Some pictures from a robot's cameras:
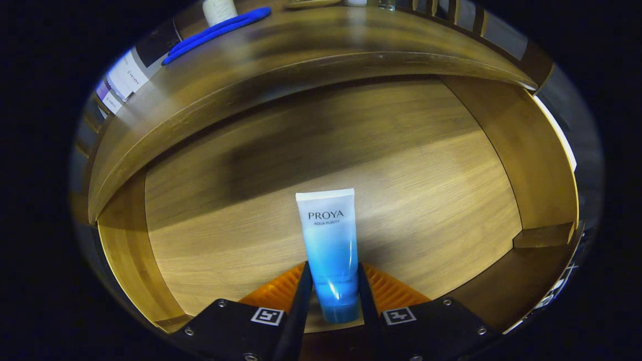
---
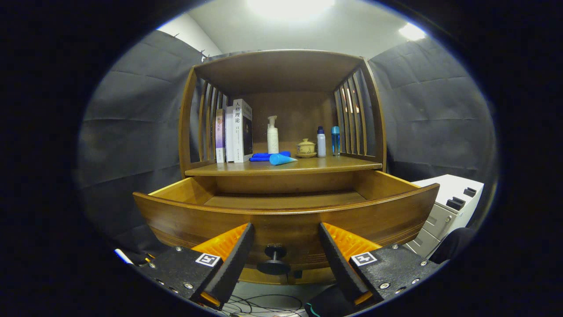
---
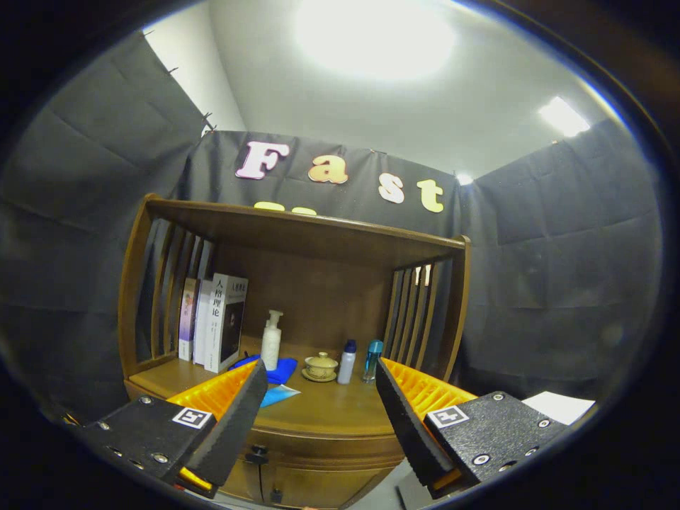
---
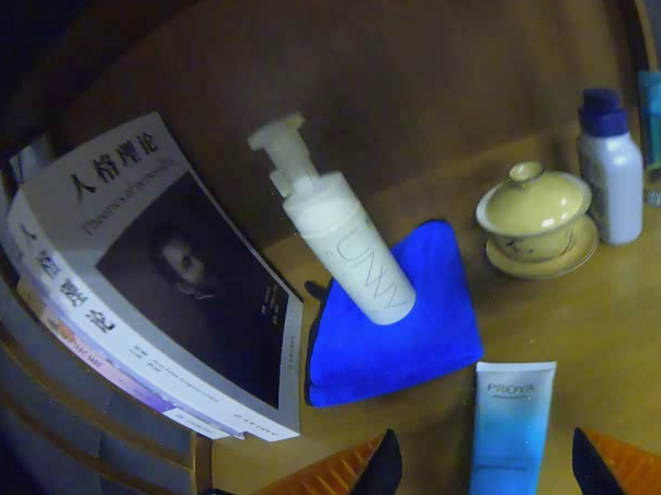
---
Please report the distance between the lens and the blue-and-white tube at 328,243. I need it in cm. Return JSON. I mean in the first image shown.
{"result_cm": 11.4}

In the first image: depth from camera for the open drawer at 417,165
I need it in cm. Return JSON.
{"result_cm": 15.1}

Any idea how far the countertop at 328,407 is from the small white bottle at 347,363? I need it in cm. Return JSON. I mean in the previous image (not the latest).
{"result_cm": 15.3}

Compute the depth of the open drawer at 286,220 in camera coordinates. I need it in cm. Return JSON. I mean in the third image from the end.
{"result_cm": 14.6}

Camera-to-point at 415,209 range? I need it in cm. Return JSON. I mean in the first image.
{"result_cm": 14.3}

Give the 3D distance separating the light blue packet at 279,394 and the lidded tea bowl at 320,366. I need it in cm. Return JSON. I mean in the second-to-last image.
{"result_cm": 13.3}

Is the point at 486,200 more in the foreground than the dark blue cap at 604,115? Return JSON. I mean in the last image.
{"result": false}

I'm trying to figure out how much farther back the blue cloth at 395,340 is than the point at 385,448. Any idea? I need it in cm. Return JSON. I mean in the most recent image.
{"result_cm": 11.2}

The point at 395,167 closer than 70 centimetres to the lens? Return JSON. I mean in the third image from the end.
{"result": false}

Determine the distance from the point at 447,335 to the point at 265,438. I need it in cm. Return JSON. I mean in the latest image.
{"result_cm": 17.1}

